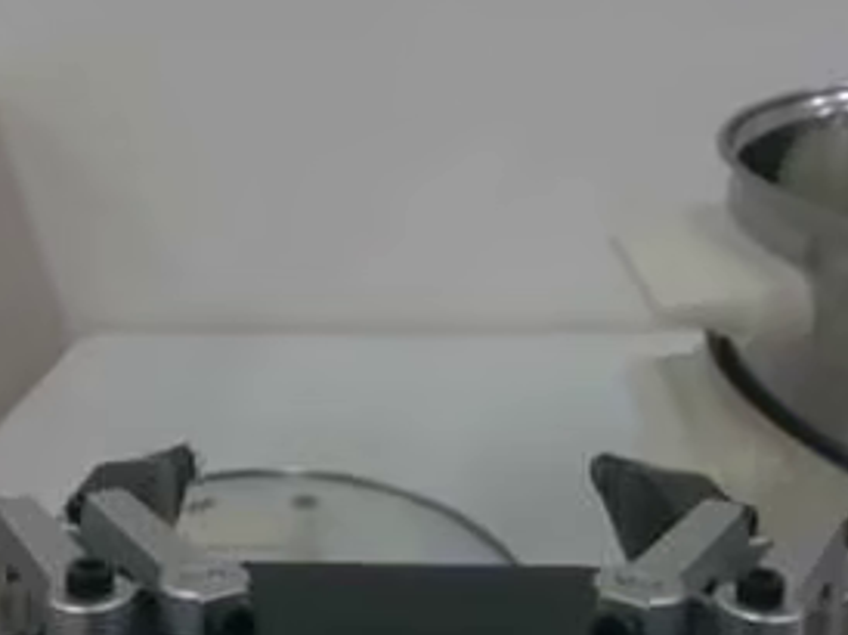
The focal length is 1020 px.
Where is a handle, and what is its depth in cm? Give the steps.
Location: (713, 280)
Edge pixels: (629, 272), (800, 272)
Apparent span = 800 - 629 = 171 px
Actual span ≈ 5.1 cm
Depth = focal length * actual span / apparent span = 1020 * 5.1 / 171 = 30.4 cm
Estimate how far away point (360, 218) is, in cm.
74.3
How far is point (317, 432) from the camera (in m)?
0.626
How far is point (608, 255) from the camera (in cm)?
72.2
